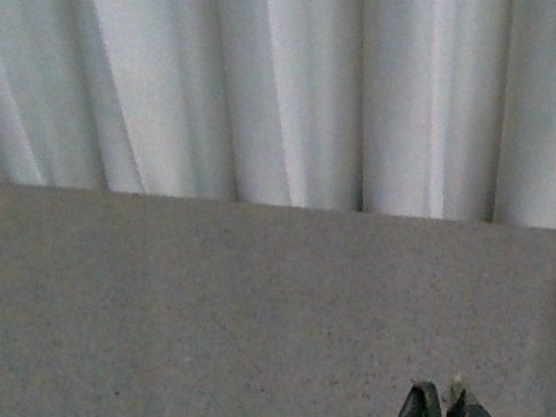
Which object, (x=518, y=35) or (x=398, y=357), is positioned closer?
(x=398, y=357)

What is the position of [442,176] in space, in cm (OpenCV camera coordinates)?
(16.4, -3.2, 67.9)

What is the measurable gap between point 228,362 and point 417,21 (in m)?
0.32

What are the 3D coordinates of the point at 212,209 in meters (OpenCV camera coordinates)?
(-0.065, 0.002, 0.734)

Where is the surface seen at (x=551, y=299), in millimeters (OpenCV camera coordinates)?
(224, 74, 542)

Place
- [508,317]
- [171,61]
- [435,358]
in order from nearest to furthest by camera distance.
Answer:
[435,358] → [508,317] → [171,61]

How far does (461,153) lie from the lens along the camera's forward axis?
0.67 metres

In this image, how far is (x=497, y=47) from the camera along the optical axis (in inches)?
24.32

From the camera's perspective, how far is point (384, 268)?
0.60 metres

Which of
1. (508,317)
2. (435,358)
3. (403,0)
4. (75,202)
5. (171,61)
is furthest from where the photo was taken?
(75,202)

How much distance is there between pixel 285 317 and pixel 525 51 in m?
0.31

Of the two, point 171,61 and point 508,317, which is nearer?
point 508,317

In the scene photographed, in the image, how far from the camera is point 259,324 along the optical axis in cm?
53.4

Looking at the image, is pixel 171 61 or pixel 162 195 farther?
pixel 162 195

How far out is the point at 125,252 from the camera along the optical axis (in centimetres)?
64.9

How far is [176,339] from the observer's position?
1.710 feet

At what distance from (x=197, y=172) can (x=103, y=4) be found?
0.658 feet

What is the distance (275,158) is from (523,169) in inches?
9.52

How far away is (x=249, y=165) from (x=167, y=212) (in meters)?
0.10

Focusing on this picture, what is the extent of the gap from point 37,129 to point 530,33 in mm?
503

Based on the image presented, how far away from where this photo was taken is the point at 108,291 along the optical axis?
0.59 metres

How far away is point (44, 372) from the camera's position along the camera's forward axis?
494 mm

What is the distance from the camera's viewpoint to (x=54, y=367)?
1.638 ft
